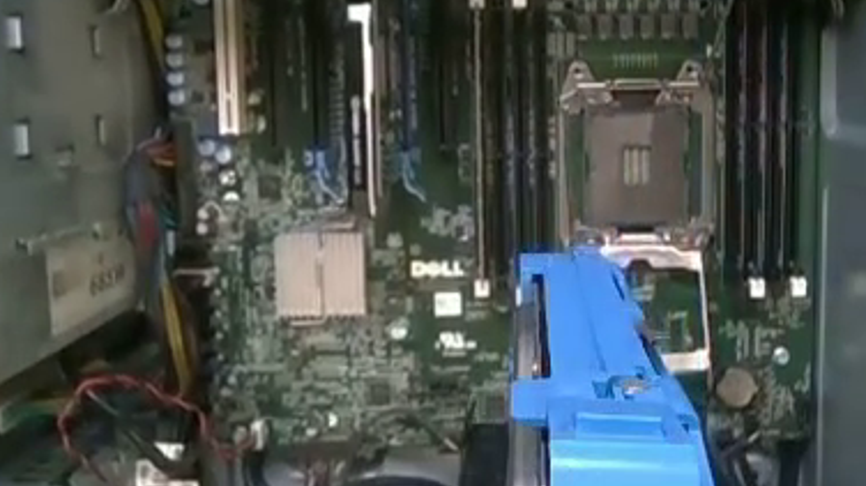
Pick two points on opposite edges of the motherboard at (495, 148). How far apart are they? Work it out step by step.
Real size ≈ 31.6 cm
Opposite edges: (180, 169), (817, 127)
Apparent size = √((817 − 180)² + (169 − 127)²) = 638 px
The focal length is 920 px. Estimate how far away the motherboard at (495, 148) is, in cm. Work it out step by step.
Distance = focal length × real size / apparent size = 920 × 31.6 / 638 = 45.6 cm
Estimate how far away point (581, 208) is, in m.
0.456
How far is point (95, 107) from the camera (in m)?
0.390
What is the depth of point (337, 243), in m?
0.456
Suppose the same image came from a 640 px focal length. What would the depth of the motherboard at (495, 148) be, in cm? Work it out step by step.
Distance = focal length × real size / apparent size = 640 × 31.6 / 638 = 31.7 cm
